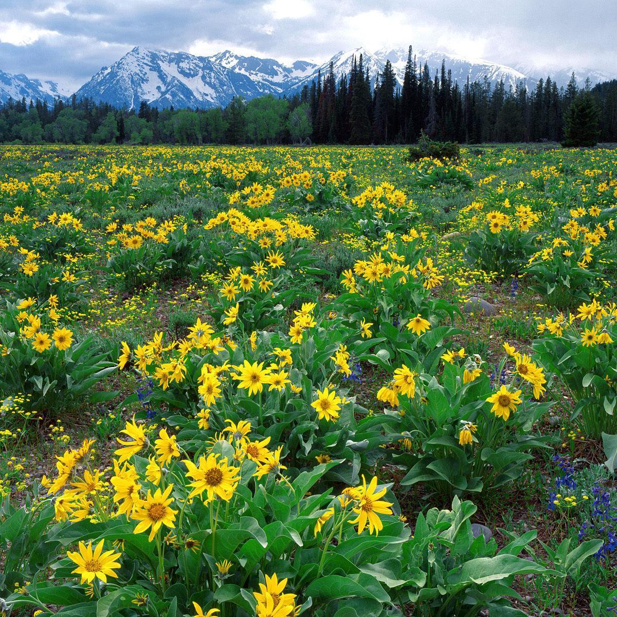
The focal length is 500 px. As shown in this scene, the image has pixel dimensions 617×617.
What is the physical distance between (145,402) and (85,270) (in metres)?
4.61

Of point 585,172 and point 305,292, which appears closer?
point 305,292

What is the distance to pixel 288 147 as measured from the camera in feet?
131

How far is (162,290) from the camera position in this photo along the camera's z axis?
23.5ft

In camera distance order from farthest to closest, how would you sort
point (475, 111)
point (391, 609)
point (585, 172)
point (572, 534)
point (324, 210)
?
point (475, 111) > point (585, 172) > point (324, 210) > point (572, 534) > point (391, 609)

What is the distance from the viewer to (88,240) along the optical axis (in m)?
8.86

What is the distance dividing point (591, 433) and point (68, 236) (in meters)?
8.09

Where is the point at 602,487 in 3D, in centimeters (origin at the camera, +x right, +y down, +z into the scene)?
(161, 98, 273)

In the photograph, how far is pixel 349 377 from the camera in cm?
426

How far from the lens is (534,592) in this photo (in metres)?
2.34

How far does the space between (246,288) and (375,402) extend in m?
1.85

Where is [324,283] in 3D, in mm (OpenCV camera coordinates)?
(219, -338, 6750)

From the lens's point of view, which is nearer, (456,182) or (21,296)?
(21,296)

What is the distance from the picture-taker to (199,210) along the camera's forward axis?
1110 centimetres

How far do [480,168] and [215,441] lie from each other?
18.6 meters

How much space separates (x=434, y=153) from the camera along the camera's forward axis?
65.7 feet

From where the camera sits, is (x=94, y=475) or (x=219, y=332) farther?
(x=219, y=332)

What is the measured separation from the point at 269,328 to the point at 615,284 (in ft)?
14.5

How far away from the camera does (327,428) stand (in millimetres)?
3117

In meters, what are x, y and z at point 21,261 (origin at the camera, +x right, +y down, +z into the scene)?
(-4.22, -0.69, 7.34)

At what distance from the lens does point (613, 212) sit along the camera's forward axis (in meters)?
8.41

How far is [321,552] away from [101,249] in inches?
325

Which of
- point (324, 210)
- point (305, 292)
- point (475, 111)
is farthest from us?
point (475, 111)
